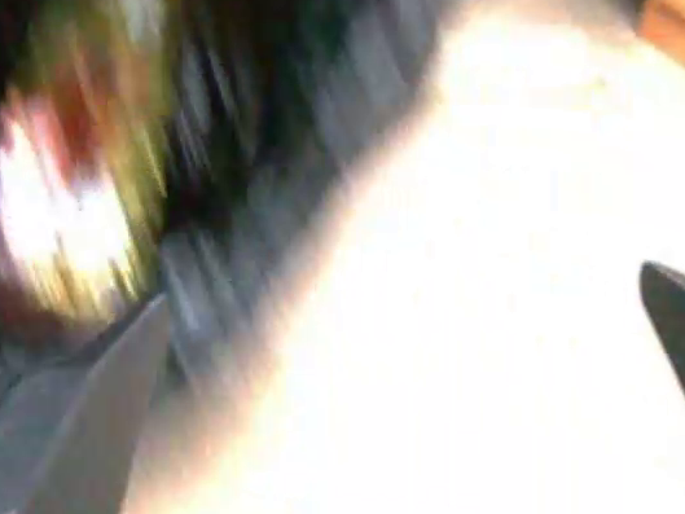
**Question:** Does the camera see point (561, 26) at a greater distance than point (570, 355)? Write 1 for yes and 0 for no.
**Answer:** 1

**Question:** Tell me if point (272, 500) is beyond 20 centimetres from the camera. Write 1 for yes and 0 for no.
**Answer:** 1

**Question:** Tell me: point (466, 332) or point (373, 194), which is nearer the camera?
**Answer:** Point (466, 332).

